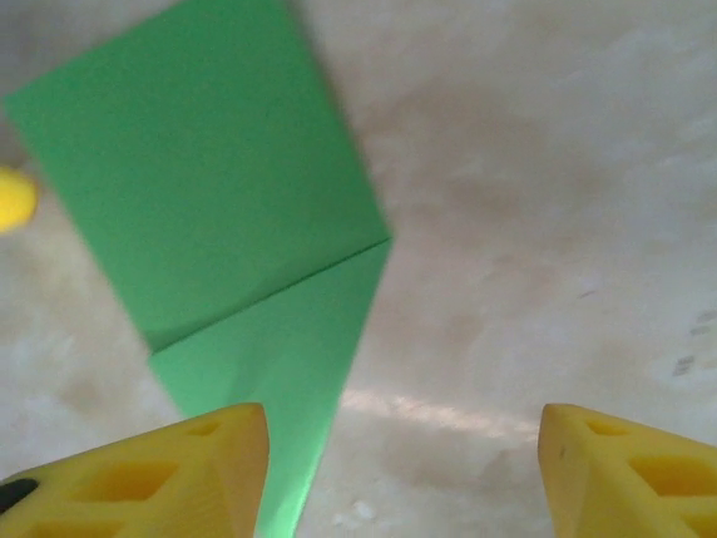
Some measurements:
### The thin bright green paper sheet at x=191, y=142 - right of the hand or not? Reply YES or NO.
NO.

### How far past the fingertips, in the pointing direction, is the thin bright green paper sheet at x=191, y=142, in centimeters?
9.6 cm.

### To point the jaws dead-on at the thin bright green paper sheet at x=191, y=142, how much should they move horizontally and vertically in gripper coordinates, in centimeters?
Left by 7.1 cm and up by 3.1 cm.

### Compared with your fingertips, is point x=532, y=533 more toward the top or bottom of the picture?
Bottom.

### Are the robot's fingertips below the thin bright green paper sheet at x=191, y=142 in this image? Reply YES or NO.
YES.

